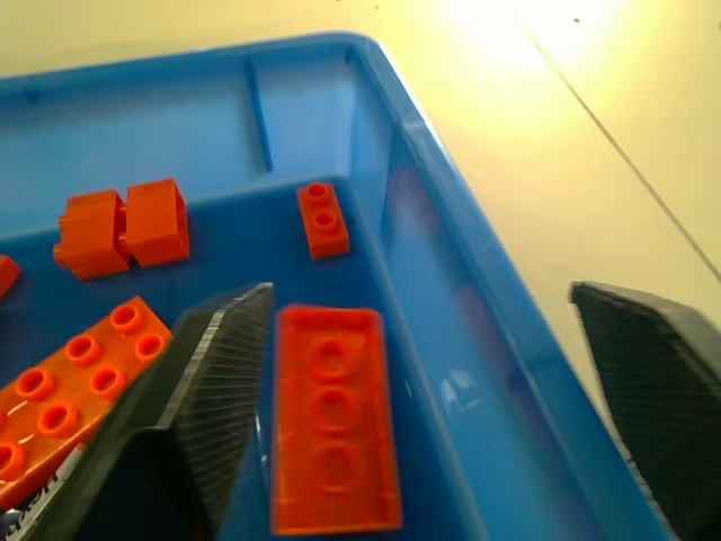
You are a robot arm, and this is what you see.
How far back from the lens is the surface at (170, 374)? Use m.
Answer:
0.063
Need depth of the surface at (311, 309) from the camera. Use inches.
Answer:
5.9
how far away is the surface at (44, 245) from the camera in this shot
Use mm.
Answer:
182
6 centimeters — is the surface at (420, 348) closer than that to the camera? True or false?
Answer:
false
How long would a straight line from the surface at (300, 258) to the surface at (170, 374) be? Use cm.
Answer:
11.6
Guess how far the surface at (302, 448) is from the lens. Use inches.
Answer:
4.9
